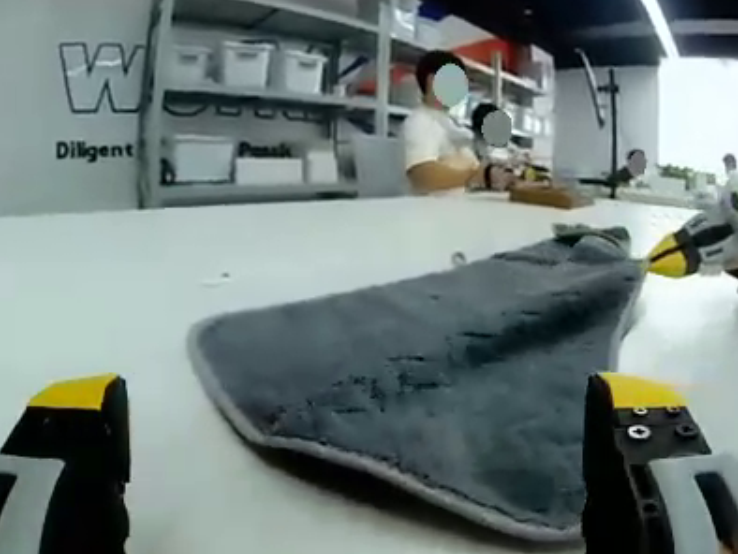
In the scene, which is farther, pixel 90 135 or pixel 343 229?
pixel 90 135

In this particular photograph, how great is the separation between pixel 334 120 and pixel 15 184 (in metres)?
2.46

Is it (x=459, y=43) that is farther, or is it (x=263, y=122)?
(x=459, y=43)

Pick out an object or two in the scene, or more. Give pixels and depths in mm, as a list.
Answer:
- soft grey fluffy towel [429,358]: 253 mm

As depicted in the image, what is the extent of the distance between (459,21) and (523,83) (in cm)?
107.2

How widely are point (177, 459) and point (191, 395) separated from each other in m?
0.06

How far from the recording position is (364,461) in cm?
15.7

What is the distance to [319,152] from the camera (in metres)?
2.66

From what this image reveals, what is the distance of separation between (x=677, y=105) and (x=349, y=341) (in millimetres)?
6788

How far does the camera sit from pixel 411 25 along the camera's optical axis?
262.8cm

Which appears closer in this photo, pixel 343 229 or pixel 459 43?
pixel 343 229

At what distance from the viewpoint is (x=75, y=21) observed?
156.7 centimetres

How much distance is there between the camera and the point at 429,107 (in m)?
1.65

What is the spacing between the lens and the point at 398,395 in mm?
213

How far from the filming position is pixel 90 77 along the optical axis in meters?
1.78

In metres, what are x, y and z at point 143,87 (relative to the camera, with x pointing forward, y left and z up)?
(2.031, 1.458, 1.164)

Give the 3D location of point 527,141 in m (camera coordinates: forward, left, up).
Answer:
(4.543, -2.035, 1.649)

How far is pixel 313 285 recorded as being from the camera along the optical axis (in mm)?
408
